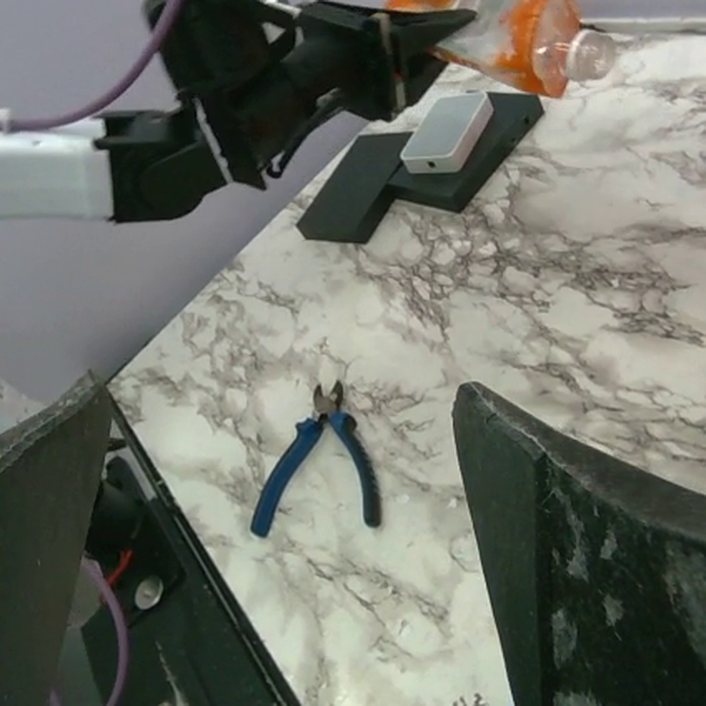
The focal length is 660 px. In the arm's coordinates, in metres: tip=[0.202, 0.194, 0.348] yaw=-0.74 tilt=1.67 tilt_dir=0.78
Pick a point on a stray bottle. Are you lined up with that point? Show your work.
Stray bottle: at (527, 40)
Spot straight below the gripper: below the image
Gap right in the image ≈ 0.105 m
Gap up in the image ≈ 0.319 m
Image right, in the arm's axes = (cos(yaw), sin(yaw)) = (cos(-0.74), sin(-0.74)) = (0.738, -0.674)
Image up, in the arm's axes = (-sin(yaw), cos(yaw)) = (0.674, 0.738)
Move = gap right · image right + gap up · image up = 0.105 · (0.738, -0.674) + 0.319 · (0.674, 0.738) = (0.292, 0.165) m
Goal = tip + move = (0.202, 0.194) + (0.292, 0.165) = (0.494, 0.359) m
Distance to move = √(0.292² + 0.165²) = 0.335 m
Lined up (within 0.02 m)? 0.335 ≥ 0.02, so no
